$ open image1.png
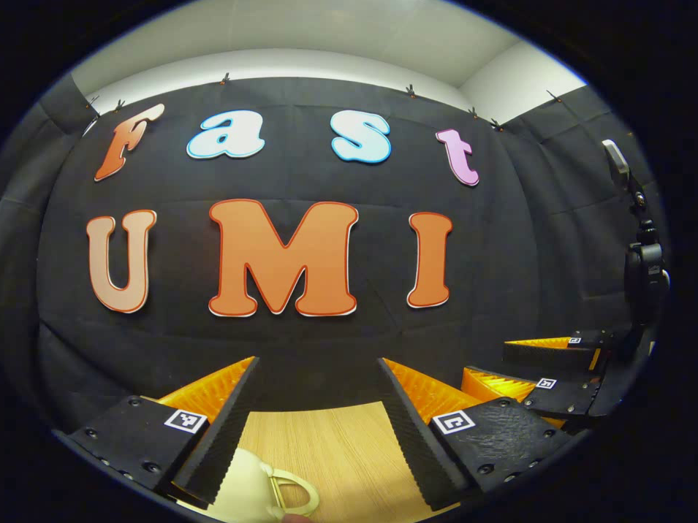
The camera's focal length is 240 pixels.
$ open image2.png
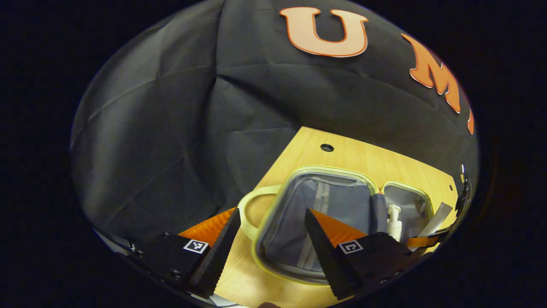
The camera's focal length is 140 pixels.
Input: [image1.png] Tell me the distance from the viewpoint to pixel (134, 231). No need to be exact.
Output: 39 centimetres
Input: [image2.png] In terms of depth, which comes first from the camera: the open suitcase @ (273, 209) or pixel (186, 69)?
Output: the open suitcase @ (273, 209)
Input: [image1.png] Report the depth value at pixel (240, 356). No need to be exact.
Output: 47 centimetres
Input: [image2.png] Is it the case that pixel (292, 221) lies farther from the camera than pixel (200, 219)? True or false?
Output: false
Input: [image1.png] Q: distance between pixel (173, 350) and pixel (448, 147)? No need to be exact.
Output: 107 centimetres
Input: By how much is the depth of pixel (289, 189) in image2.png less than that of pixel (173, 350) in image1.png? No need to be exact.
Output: 14 centimetres
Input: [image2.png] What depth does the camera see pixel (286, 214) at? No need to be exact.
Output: 24 centimetres
